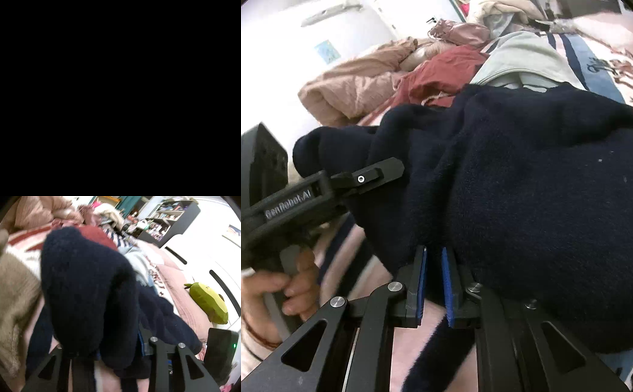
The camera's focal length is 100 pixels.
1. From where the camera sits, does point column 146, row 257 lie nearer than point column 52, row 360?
no
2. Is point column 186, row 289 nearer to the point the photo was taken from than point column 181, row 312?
no
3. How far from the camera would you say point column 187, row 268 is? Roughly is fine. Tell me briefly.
About 81 cm.
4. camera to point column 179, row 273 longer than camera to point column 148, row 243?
no
